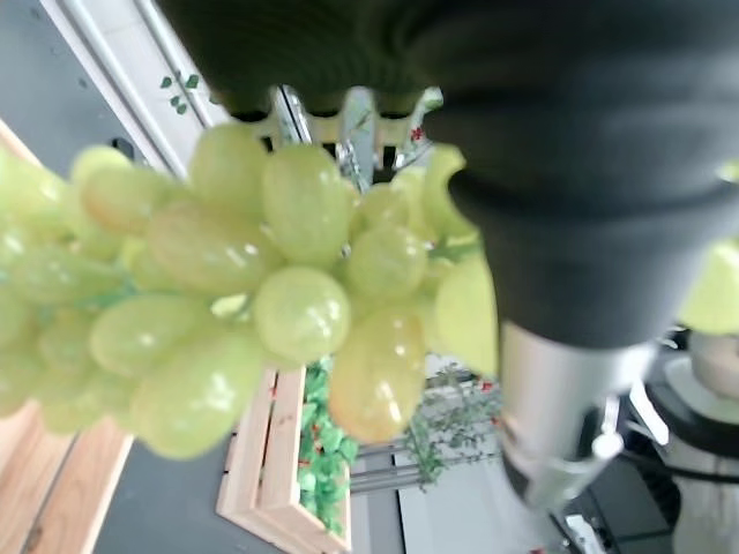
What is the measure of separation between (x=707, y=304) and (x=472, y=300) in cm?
6.9

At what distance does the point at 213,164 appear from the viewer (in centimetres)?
9.2

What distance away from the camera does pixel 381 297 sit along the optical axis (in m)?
0.098

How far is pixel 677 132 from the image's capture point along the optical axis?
4.5cm

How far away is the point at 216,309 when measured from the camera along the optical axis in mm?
95

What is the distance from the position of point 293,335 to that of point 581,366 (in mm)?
61

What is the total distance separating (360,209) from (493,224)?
0.053 metres

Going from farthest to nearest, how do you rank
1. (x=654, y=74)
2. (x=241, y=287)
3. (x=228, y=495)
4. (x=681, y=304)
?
(x=228, y=495) → (x=241, y=287) → (x=681, y=304) → (x=654, y=74)

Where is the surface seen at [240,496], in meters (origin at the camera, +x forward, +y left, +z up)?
(0.589, 0.222, -0.324)

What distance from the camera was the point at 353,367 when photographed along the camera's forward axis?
0.094 m

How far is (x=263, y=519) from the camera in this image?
60.0 centimetres

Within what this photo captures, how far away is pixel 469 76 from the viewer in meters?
0.053

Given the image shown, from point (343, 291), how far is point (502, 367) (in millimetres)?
44

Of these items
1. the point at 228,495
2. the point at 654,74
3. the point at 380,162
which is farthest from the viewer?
the point at 228,495

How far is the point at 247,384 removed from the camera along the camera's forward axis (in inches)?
3.55

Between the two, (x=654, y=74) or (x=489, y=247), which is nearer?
(x=654, y=74)

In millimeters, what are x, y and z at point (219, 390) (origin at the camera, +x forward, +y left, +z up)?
(84, 37, -22)

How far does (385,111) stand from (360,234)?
44 millimetres

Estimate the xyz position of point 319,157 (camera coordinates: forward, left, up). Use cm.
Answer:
(8.9, 1.4, 3.5)

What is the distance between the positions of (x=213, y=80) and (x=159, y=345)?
0.205 ft

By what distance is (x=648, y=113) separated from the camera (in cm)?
4.4

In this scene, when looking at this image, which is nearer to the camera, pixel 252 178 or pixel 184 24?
pixel 184 24

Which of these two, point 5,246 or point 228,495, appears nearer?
point 5,246
